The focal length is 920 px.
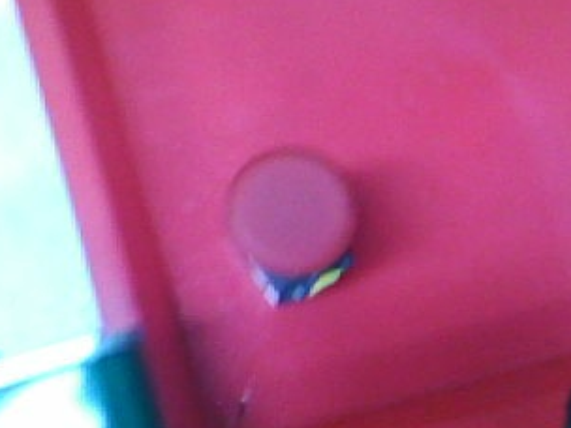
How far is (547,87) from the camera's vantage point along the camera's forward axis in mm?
351

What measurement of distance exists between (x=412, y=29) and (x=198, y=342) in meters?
0.143

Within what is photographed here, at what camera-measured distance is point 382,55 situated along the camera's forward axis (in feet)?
1.158

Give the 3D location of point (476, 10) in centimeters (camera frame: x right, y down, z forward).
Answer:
(7.2, -7.7, 35.6)

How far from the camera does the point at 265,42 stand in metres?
0.353

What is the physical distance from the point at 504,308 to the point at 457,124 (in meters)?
0.070

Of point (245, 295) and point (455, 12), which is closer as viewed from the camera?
point (245, 295)

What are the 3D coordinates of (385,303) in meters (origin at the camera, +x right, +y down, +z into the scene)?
(0.036, 0.032, 0.335)

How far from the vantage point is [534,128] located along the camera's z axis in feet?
1.141

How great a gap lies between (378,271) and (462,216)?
0.037m

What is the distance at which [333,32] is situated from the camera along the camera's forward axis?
35.4 cm

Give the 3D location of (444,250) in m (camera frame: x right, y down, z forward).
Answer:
(0.057, 0.013, 0.339)

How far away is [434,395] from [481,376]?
0.061 ft

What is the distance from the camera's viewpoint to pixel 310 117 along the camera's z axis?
0.348 meters

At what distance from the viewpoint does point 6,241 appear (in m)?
0.335

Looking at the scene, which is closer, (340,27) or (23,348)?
(23,348)

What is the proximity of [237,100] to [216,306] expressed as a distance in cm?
7.8

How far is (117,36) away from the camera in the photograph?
350 mm

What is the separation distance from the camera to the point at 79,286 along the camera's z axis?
0.332 metres

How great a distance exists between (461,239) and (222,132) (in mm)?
96
